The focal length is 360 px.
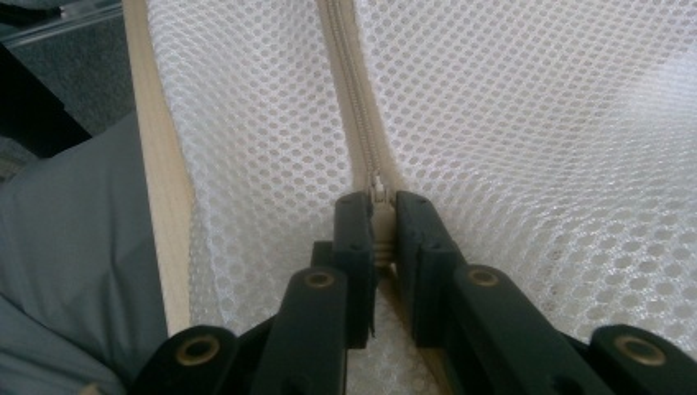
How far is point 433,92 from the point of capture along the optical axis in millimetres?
122

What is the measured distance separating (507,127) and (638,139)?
0.121ft

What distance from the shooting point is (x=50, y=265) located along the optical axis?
0.193 metres

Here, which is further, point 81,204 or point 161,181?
point 81,204

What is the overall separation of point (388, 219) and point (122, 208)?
0.177 metres

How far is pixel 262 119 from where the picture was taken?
111mm

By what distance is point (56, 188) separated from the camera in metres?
0.206

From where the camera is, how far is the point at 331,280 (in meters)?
0.068

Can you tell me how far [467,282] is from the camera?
2.58 inches

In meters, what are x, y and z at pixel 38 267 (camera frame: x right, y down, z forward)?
(-0.168, 0.038, 0.193)

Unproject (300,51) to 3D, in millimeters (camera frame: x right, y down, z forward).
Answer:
(-17, -51, 126)

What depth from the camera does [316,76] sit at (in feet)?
0.396

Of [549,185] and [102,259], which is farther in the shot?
[102,259]

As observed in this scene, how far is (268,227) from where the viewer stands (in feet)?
0.310

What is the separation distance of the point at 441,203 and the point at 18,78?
1.159 ft

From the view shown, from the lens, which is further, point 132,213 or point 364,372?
point 132,213

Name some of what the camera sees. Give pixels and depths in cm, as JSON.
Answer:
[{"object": "zipper", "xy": [350, 73], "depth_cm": 12.0}]

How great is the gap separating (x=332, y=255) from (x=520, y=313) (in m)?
0.035
